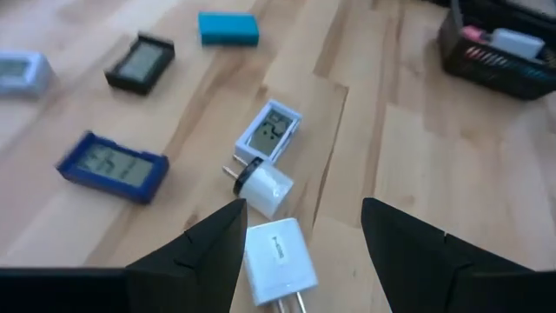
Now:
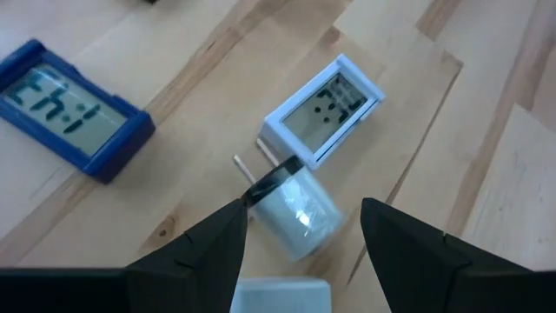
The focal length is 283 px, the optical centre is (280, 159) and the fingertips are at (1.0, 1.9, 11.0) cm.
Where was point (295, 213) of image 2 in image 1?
[266, 186]
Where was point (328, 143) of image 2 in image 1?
[276, 149]
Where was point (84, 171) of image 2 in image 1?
[133, 199]
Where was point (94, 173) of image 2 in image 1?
[141, 197]
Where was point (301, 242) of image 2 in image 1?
[274, 199]
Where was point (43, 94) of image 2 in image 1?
[100, 160]
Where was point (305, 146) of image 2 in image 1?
[263, 153]
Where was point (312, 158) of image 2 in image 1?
[269, 158]
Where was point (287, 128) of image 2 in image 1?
[249, 146]
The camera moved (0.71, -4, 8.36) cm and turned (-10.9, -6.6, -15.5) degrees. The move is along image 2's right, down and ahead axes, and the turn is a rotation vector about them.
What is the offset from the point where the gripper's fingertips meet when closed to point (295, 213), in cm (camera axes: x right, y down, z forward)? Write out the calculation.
Match in image 1: (266, 186)
Lens distortion: small
Without the rotation = (266, 186) rotated by (10.9, 6.6, 15.5) degrees = (299, 132)
Disparity in y = 132 - 213 = -81 px
Pixels from centre = 132 - 159 = -27 px
Depth = (focal length * move down - pixels from centre * move ahead) / disparity = (283 * (-4) - (-27) * 8.36) / (-81) = (-1132 - (-225.72)) / (-81) = -906.28 / (-81) = 11.2 cm
Right of the camera = (x - centre x) * depth / focal length = (295 - 280) * 11.2 / 283 = 0.6 cm
Down from the camera = (y - centre y) * depth / focal length = (213 - 159) * 11.2 / 283 = 2.1 cm
From the fingertips = (right, down, depth) - fingertips = (0.6, 2.1, 11.2) - (1.0, 1.9, 11.0) = (-0.4, 0.2, 0.2) cm
Is that point where the fingertips would close? yes
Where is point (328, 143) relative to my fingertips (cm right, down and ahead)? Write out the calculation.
Match in image 1: (276, 149)
Lens distortion: small
Without the rotation = (276, 149) rotated by (10.9, 6.6, 15.5) degrees = (319, 98)
Disparity in y = 98 - 143 = -45 px
Pixels from centre = 98 - 159 = -61 px
Depth = (focal length * move down - pixels from centre * move ahead) / disparity = (283 * (-4) - (-61) * 8.36) / (-45) = (-1132 - (-509.96)) / (-45) = -622.04 / (-45) = 13.8 cm
Right of the camera = (x - centre x) * depth / focal length = (328 - 280) * 13.8 / 283 = 2.3 cm
Down from the camera = (y - centre y) * depth / focal length = (143 - 159) * 13.8 / 283 = -0.8 cm
From the fingertips = (right, down, depth) - fingertips = (2.3, -0.8, 13.8) - (1.0, 1.9, 11.0) = (1.3, -2.7, 2.8) cm
Is that point where the fingertips would close? no
